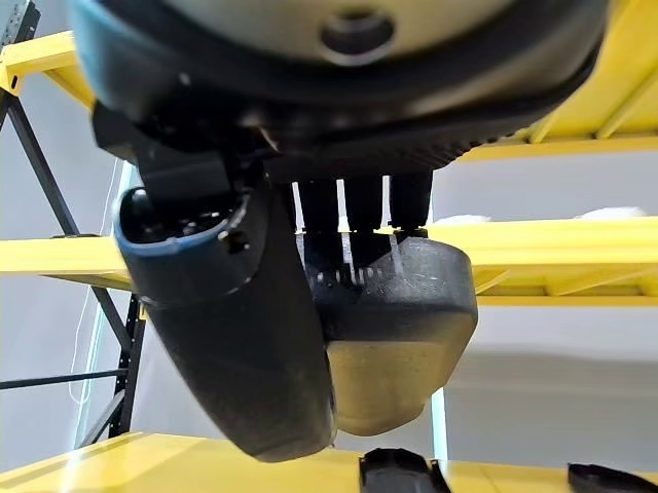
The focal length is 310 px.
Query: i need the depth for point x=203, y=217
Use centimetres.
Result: 6.1 centimetres.
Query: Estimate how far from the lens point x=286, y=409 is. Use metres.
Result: 0.077 metres.
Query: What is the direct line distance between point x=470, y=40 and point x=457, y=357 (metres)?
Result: 0.083 metres.
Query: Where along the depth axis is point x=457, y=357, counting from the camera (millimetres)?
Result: 95 millimetres.
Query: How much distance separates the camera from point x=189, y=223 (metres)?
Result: 0.061 metres.
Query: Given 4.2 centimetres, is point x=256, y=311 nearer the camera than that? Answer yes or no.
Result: No.
